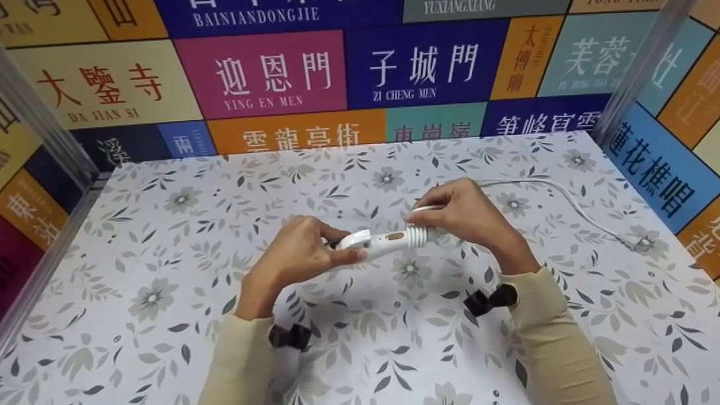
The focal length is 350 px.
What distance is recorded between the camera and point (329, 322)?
525mm

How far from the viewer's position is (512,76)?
2.456ft

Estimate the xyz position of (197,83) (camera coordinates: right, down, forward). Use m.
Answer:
(-0.323, -0.236, 0.711)

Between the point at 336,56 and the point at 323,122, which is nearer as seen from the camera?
the point at 336,56

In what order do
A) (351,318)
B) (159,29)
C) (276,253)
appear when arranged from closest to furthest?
(276,253) < (351,318) < (159,29)

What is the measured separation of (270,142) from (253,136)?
0.129 ft

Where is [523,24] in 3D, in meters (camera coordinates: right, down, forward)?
(0.310, -0.336, 0.678)

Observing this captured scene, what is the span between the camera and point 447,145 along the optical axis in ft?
2.70

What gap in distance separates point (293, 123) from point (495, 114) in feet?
1.53

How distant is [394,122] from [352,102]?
107mm

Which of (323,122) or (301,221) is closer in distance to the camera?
(301,221)

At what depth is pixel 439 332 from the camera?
1.674 ft

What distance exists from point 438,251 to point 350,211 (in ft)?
0.61

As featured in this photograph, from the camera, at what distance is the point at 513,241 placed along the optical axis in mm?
400

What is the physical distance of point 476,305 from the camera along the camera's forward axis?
424 millimetres

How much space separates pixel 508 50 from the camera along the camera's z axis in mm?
711

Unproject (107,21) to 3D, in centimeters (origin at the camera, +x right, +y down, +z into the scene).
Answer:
(-43.2, -30.8, 61.7)

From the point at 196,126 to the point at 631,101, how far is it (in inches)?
37.96

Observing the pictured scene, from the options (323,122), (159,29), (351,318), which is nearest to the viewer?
(351,318)

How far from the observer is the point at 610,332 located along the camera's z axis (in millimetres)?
508

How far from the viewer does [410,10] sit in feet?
2.10

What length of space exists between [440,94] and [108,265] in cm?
72.7

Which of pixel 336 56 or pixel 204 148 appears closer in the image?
pixel 336 56
